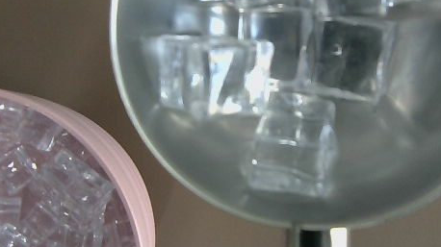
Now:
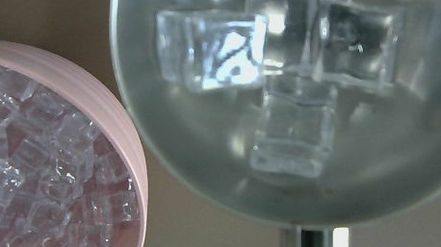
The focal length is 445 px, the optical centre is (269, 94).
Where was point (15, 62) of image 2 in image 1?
[38, 102]
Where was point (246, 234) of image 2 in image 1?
out of view
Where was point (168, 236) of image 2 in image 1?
out of view
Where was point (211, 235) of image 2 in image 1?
out of view
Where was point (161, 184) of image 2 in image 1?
out of view
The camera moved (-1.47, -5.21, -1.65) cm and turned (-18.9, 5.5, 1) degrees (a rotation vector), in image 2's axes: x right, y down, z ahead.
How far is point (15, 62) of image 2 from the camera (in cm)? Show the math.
In image 1: (38, 102)
Lens distortion: small
Corrected for the turn = (38, 102) rotated by (18.9, -5.5, -1) degrees = (-34, -49)
Disparity in y = -49 − 62 = -111 px
Pixels from centre = -49 − 94 = -143 px
Depth = (focal length × move down − pixels from centre × move ahead) ÷ disparity = (445 × (-5.21) − (-143) × (-1.65)) ÷ (-111) = (-2318.45 − 235.95) ÷ (-111) = -2554.4 ÷ (-111) = 23.0 cm
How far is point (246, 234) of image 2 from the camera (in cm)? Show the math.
In image 1: out of view, so can't triangulate
Depth ≈ 39.7 cm
